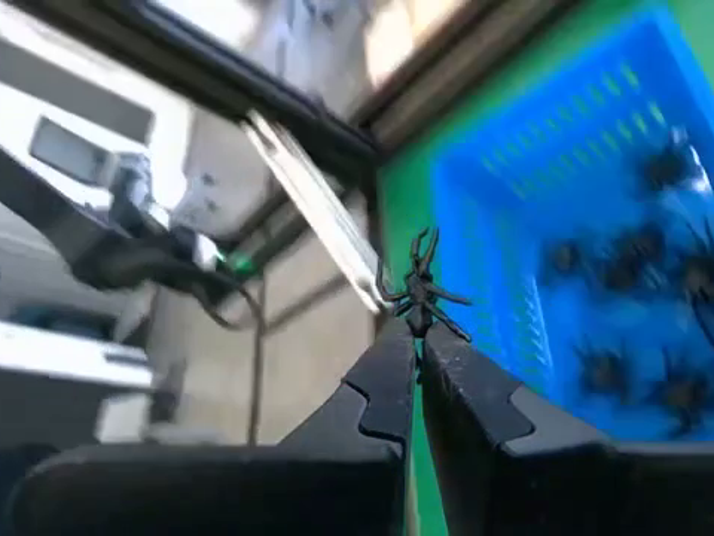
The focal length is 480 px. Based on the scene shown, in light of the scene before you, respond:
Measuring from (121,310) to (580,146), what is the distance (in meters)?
4.30

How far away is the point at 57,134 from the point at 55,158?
15.6cm

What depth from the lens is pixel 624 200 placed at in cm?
21.0

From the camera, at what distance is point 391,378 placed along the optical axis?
2.99 inches

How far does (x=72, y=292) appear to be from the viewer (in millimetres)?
3801

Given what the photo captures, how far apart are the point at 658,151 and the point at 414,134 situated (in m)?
0.18

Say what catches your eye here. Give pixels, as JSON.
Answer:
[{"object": "spider", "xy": [420, 288]}]

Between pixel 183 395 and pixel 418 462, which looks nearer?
pixel 418 462

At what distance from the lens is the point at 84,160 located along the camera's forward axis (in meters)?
3.22

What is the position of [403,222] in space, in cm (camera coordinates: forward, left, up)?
(33.9, -3.3, 3.2)

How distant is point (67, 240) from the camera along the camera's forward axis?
0.45 metres

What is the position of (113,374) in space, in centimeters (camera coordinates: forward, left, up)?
(337.6, 165.3, -72.5)

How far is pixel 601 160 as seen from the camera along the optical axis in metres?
0.21

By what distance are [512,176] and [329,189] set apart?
0.14 metres

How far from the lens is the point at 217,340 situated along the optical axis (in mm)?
2621

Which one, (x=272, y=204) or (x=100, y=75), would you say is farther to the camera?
(x=100, y=75)

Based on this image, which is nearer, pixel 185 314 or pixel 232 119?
pixel 232 119

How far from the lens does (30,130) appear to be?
133.56 inches
